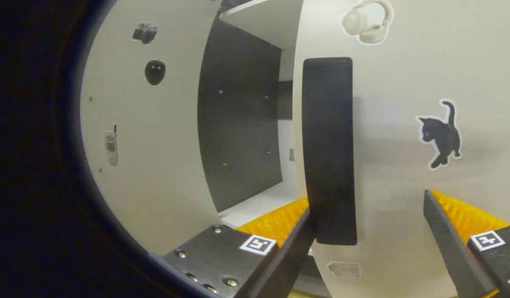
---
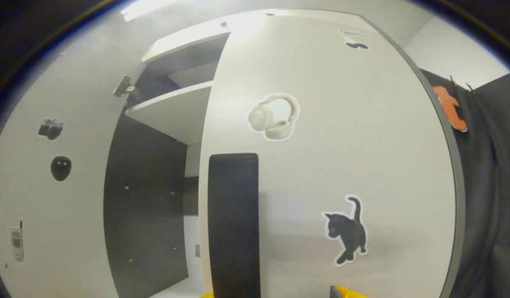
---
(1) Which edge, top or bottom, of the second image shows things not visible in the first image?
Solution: Top.
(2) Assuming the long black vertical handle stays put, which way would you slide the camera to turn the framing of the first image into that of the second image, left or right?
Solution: Right.
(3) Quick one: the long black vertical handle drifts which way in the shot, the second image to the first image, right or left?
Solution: Right.
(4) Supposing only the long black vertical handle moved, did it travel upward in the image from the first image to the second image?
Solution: No.
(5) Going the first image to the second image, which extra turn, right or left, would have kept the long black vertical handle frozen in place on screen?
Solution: Left.
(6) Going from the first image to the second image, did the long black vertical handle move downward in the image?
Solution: Yes.
